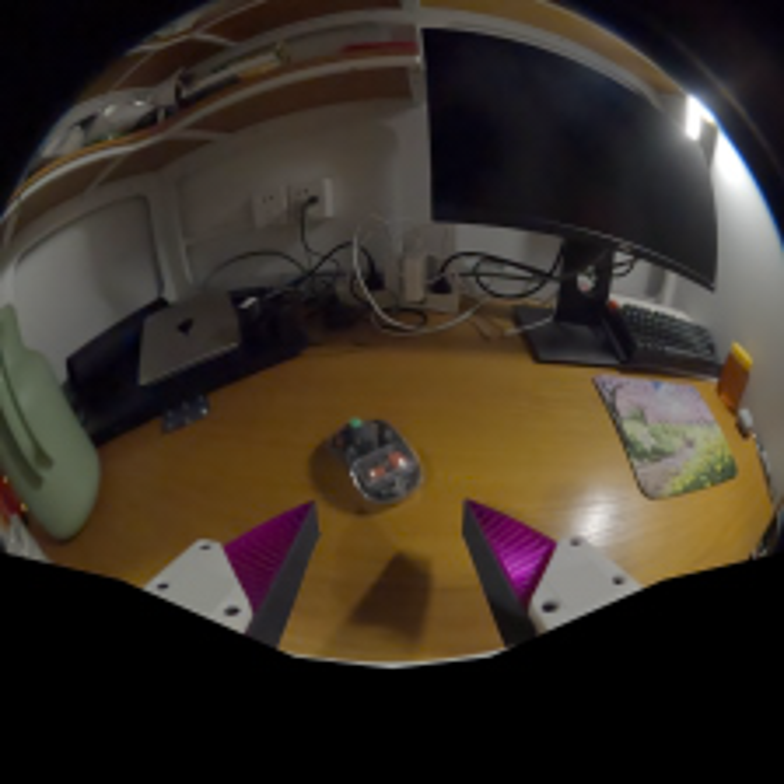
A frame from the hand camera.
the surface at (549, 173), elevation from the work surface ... 10.5 in.
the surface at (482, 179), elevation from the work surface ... 9.5 in.
